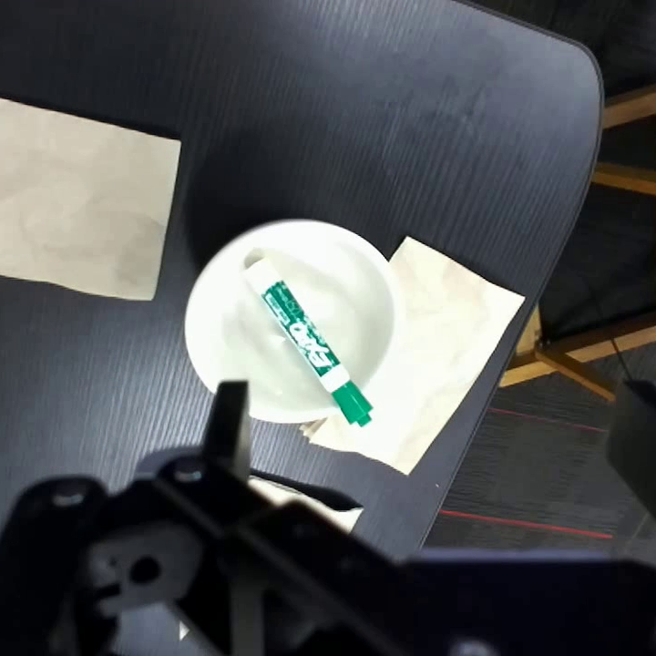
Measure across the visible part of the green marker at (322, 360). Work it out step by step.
Physical size ~ 12.4 cm
Edges: (253, 263), (367, 423)
Size in pixels = sqrt((367 - 253)**2 + (423 - 263)**2) = 196 px
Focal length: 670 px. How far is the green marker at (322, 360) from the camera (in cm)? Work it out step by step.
Depth = focal length * physical size / size in pixels = 670 * 12.4 / 196 = 42.4 cm
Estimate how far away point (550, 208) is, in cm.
44.8
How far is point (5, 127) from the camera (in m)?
0.38
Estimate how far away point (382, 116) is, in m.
0.40
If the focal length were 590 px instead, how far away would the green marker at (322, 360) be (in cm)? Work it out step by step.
Depth = focal length * physical size / size in pixels = 590 * 12.4 / 196 = 37.3 cm
